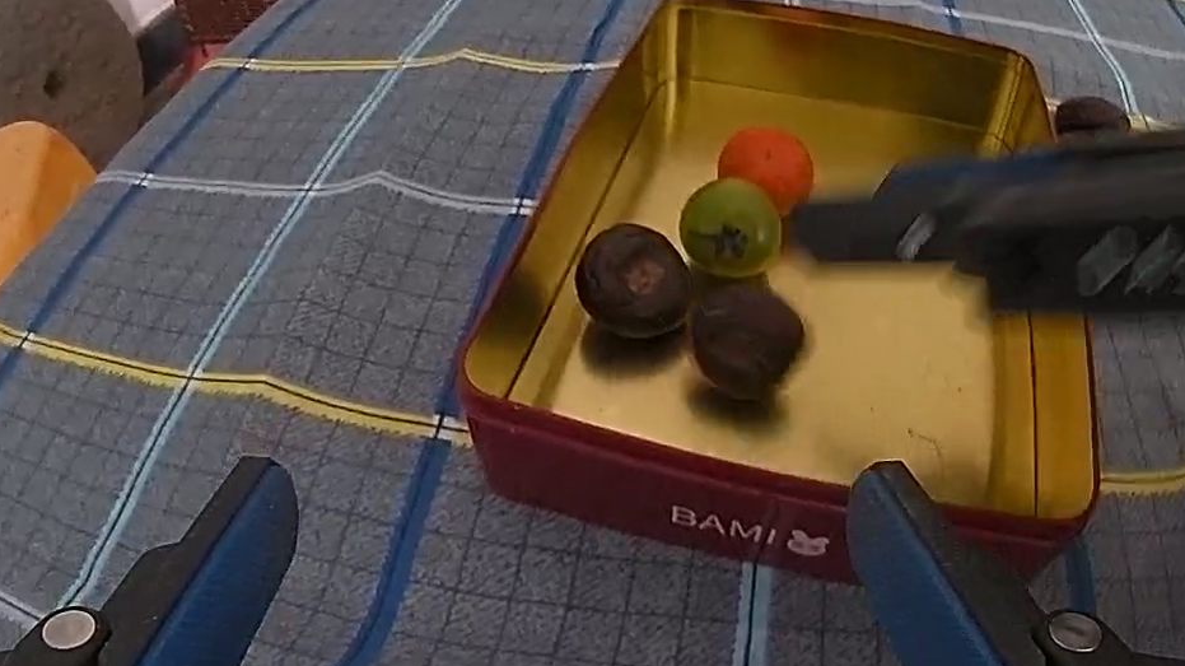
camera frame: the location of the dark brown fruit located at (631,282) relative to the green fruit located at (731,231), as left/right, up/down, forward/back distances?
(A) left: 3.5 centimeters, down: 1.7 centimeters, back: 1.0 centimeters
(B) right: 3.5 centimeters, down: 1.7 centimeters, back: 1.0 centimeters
A
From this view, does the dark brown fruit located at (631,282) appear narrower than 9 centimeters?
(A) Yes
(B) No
A
